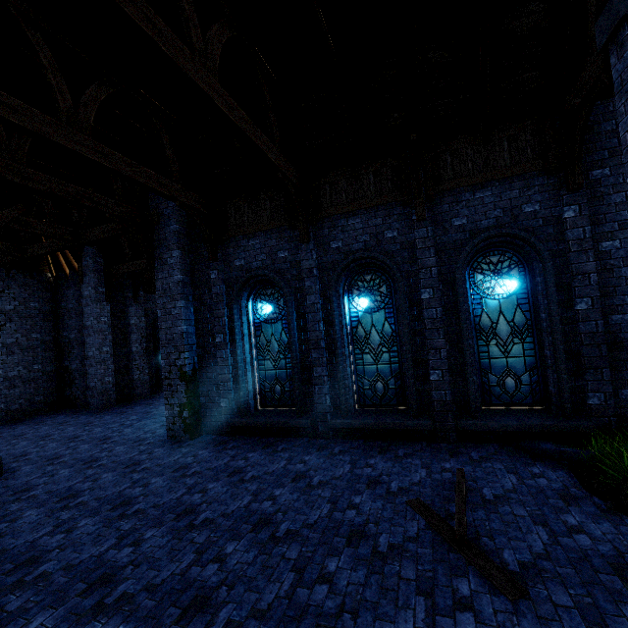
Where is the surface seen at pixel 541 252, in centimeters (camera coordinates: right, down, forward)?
(476, -129, 659)

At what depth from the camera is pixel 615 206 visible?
637 centimetres

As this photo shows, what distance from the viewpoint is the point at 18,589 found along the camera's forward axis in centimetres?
403

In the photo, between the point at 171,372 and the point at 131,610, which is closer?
the point at 131,610

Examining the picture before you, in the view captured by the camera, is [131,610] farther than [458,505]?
No

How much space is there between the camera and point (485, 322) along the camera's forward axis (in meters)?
7.49

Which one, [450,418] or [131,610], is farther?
[450,418]

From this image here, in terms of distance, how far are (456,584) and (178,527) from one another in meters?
4.09

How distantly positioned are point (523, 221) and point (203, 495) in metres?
8.73

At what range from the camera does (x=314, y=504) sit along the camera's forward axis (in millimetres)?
5309

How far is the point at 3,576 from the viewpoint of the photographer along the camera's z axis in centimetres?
429

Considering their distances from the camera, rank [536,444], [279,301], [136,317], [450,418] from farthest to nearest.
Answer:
[136,317] → [279,301] → [450,418] → [536,444]

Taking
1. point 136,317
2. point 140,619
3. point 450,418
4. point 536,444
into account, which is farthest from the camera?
point 136,317

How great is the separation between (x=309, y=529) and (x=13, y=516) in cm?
572

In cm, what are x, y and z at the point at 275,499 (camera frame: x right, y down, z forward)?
(-69, 331, 558)

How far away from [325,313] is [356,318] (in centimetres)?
87

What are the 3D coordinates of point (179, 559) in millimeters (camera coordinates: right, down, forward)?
(-1843, 3358, 4289)

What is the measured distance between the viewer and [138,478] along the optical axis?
702 centimetres

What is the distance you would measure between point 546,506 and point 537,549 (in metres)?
1.06

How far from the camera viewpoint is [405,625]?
3.07m

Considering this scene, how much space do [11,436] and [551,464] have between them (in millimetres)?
17034

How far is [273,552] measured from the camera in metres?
4.25

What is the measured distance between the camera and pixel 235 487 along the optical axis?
619cm
